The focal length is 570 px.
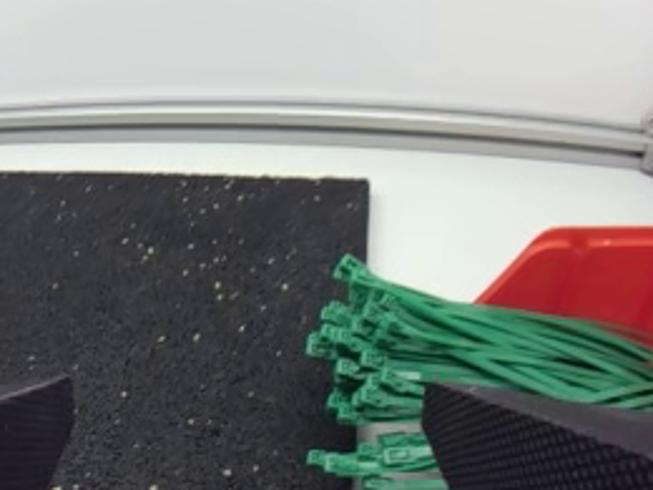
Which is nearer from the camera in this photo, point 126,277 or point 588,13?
point 126,277

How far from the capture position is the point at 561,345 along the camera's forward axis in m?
0.296

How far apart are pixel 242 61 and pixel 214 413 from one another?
397mm

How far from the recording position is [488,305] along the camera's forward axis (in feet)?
1.025

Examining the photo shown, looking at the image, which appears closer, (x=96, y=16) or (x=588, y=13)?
(x=588, y=13)

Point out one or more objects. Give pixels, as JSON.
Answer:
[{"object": "single green cable tie", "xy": [531, 355]}]

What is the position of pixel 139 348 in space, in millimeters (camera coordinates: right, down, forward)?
(-126, 70, 368)

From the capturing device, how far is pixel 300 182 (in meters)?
0.519

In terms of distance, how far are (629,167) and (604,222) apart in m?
0.128

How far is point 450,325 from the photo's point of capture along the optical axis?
0.285 m

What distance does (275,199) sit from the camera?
497 millimetres

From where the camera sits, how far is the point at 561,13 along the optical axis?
0.522 m

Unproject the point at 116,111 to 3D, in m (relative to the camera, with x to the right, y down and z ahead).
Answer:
(-0.232, -0.150, 0.596)

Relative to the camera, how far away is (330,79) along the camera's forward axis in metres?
0.598

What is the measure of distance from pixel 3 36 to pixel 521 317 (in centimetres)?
63.0

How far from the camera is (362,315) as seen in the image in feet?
0.904
